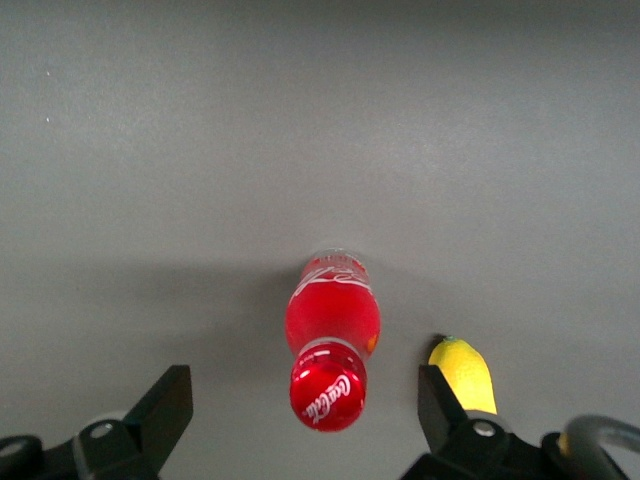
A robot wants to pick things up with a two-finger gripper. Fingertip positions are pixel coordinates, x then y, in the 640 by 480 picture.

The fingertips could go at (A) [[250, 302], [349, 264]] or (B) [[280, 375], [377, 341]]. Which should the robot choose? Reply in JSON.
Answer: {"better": "B", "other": "misses"}

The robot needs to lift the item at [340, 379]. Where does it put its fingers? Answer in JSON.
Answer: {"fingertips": [[268, 356], [387, 360]]}

